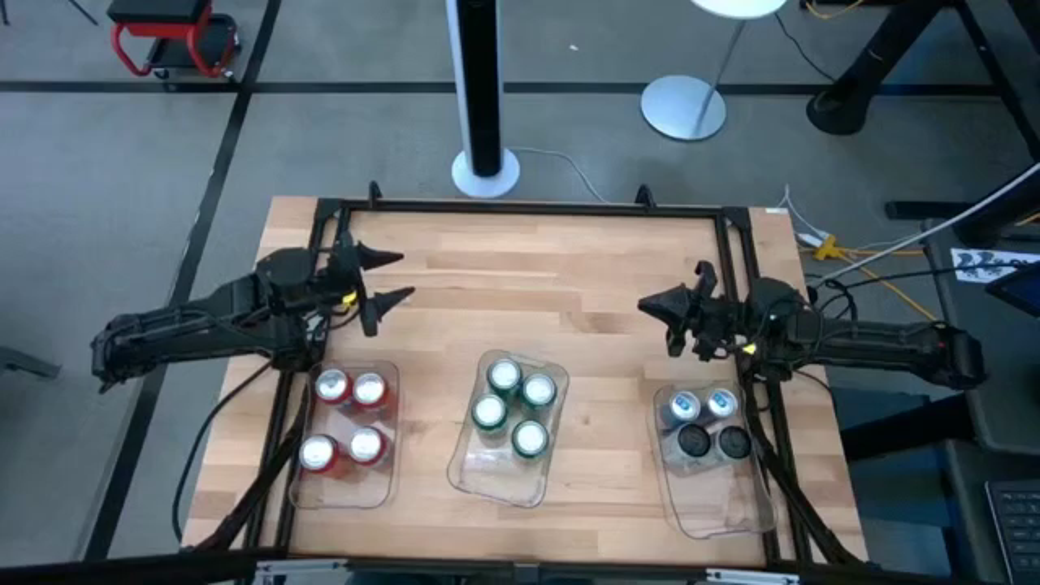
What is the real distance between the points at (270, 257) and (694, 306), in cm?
64.3
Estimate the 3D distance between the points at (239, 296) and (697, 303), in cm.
70.4
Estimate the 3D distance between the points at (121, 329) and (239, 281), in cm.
18.2
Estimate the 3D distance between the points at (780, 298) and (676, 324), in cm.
15.9
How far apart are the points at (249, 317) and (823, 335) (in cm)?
88.2
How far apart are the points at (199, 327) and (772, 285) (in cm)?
87.3
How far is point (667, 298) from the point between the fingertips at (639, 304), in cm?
4.6
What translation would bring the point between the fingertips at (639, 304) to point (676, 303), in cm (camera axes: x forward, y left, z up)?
-2.3, -5.5, 0.3
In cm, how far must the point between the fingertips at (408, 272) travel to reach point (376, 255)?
6.0
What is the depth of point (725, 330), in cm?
84.4
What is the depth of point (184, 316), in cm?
77.7
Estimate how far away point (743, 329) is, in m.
0.84
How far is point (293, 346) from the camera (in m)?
0.92
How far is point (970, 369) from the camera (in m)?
0.77
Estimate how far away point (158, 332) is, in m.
0.77
